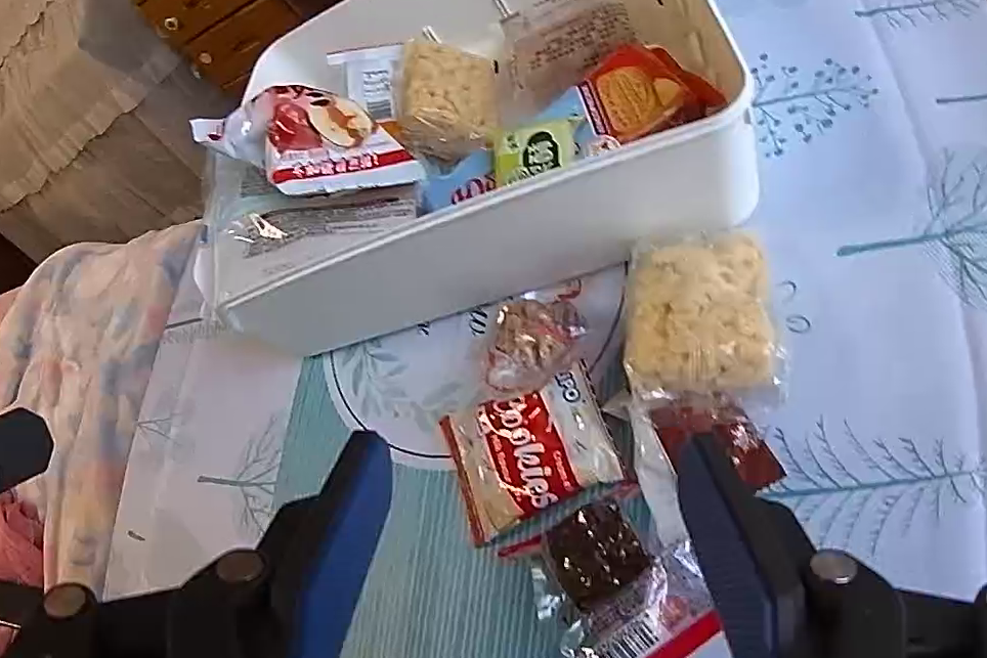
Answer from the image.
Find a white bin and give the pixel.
<491, 272>
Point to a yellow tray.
I can't see the yellow tray here.
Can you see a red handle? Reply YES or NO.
NO
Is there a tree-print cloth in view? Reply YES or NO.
YES
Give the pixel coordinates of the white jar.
No white jar in view, so I can't say.
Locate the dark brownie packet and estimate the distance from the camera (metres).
<599, 559>, 0.24 metres
